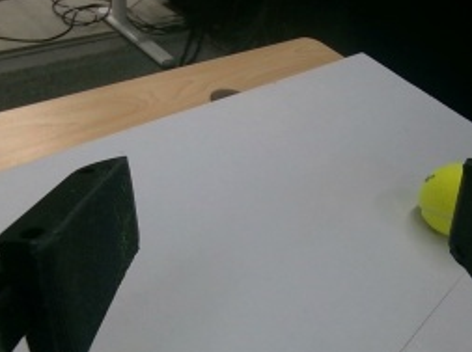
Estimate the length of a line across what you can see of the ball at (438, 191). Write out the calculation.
Actual size ≈ 5.6 cm
Opposite edges: (431, 228), (444, 166)
Size in pixels = √((444 − 431)² + (228 − 166)²) = 63 px
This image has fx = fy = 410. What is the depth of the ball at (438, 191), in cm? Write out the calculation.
Distance = focal length × actual size / size in pixels = 410 × 5.6 / 63 = 36.4 cm
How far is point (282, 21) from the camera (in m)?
1.527
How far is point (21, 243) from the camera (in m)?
0.066
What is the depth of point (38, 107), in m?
0.406
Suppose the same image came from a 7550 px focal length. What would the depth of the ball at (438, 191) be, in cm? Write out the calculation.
Distance = focal length × actual size / size in pixels = 7550 × 5.6 / 63 = 671.1 cm
